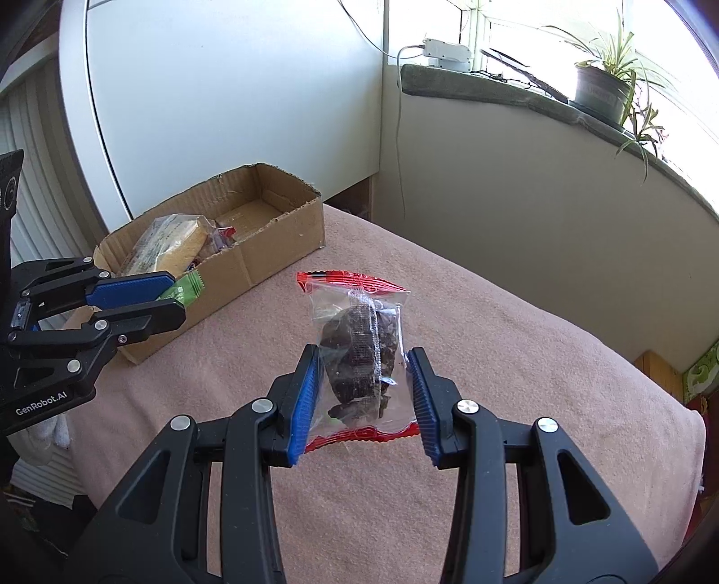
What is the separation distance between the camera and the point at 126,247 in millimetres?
260

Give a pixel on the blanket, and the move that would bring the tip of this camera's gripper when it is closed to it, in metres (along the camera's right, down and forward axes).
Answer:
(494,315), offset (0.126, -0.007, 0.112)

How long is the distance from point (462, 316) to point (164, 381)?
0.275m

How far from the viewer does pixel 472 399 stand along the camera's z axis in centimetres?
18.6

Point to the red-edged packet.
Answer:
[360,342]

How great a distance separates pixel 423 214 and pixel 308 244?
0.501m

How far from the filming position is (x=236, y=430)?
0.064m

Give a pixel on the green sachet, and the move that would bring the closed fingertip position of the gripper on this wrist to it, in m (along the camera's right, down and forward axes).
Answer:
(187, 288), offset (-0.099, -0.034, 0.005)

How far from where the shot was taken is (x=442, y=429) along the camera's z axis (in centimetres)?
7.0

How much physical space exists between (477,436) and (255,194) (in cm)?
40.3

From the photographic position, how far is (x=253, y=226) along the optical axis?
32.8 cm

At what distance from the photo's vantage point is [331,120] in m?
0.518

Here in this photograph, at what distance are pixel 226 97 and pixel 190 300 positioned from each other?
366 mm

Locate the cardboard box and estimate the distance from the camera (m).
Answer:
[279,252], 0.262 m

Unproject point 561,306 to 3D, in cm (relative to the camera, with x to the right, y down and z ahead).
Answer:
(51.7, 5.8, 57.6)

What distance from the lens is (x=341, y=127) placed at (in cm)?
54.9

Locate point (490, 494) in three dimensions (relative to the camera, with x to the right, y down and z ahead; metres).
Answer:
(0.029, 0.047, 0.043)

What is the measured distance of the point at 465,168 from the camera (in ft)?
1.862

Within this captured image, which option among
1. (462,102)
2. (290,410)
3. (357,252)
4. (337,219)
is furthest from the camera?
(462,102)

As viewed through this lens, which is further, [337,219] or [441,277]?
[337,219]

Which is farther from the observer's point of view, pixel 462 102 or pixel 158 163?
pixel 462 102
